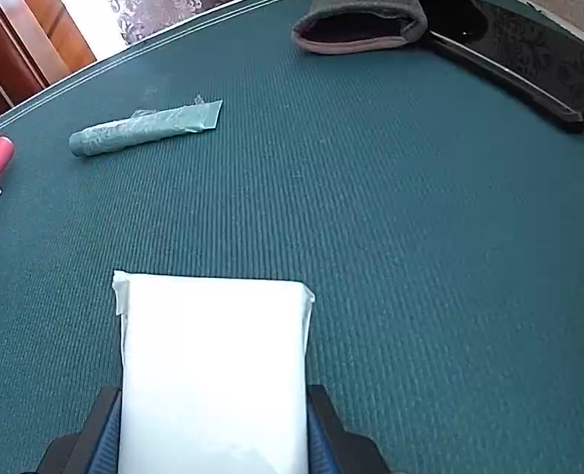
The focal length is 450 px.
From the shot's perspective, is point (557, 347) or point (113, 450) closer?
point (113, 450)

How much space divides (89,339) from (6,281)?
9.4cm

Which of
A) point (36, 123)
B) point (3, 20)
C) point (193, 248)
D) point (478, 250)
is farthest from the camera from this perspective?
point (3, 20)

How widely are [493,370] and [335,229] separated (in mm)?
81

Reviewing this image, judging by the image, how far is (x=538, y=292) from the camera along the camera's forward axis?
13.1 cm

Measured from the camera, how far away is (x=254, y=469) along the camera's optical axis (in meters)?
0.09

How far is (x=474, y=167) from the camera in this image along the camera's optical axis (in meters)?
0.18

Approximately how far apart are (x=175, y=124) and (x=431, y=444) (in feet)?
0.73

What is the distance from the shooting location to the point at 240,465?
0.09 metres

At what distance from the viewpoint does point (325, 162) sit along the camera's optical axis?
8.09 inches

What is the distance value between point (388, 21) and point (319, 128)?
0.10 metres

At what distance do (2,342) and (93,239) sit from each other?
0.07 metres

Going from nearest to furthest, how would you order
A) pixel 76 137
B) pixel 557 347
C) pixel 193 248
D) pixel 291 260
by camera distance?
pixel 557 347
pixel 291 260
pixel 193 248
pixel 76 137

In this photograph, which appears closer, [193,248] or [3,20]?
[193,248]

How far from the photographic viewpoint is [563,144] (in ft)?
0.56

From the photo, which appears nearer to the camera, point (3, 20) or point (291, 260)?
point (291, 260)

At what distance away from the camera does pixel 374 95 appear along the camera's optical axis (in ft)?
0.76

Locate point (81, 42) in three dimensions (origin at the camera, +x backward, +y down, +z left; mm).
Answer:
(-2166, -1129, 1120)

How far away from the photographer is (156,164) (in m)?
0.25

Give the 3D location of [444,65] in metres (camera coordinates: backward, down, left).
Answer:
(-0.237, -0.099, -0.090)

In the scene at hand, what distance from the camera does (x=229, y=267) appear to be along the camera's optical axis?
176mm

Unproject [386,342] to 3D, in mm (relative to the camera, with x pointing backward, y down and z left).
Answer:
(-136, 32, -30)

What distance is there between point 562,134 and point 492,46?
0.08 m
